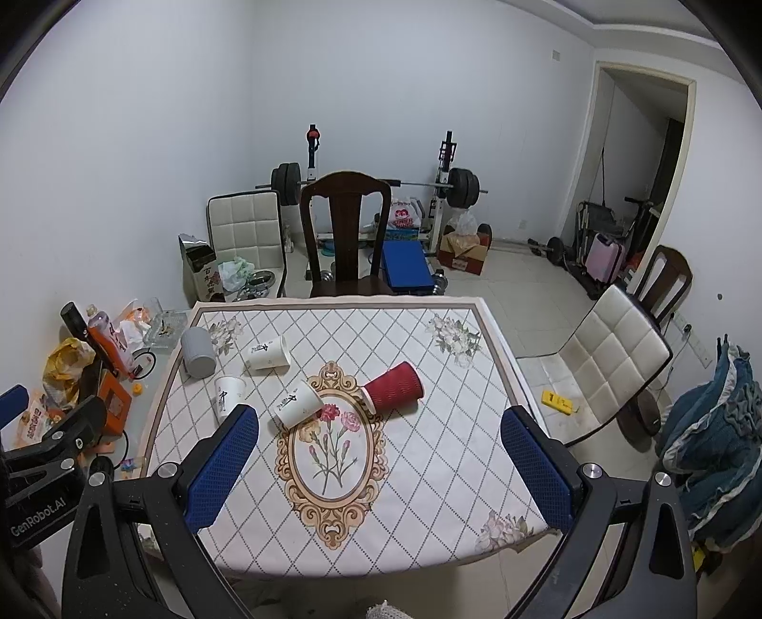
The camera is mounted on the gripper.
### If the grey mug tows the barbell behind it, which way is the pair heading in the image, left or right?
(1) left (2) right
(1)

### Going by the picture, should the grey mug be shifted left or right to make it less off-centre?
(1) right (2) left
(1)

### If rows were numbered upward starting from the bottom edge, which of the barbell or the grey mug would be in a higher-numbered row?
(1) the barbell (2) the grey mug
(1)

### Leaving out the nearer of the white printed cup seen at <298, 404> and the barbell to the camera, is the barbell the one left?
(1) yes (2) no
(1)

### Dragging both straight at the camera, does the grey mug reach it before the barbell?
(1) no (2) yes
(2)

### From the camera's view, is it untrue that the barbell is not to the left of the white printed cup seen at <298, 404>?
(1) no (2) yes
(1)

